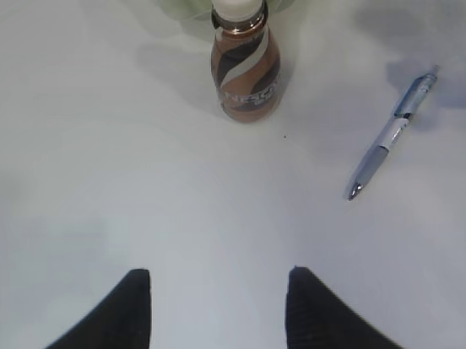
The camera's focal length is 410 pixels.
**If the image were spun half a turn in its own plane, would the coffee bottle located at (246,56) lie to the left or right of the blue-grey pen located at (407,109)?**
right

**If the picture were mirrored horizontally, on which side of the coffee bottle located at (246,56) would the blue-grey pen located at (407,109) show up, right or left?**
left

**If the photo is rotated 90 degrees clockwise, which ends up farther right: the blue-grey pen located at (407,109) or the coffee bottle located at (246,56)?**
the coffee bottle

